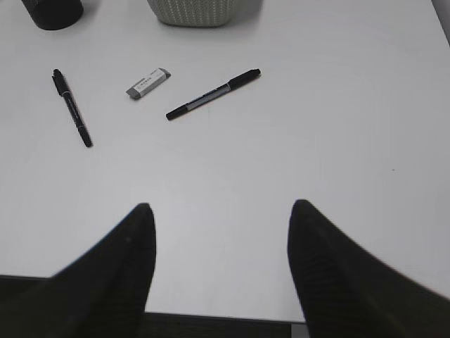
Along where the gripper points, the separation between its tips and the basket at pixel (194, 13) is 42.9 cm.
In image space, the end effector points at the basket after moving up.
The left/right gap between the gripper fingers and the basket measures 3.2 cm to the left.
The black pen at pixel (252, 74) lies roughly 35.9 cm from the fingertips.
The lateral shift required before the jaws line up with the eraser is 9.0 cm to the left.
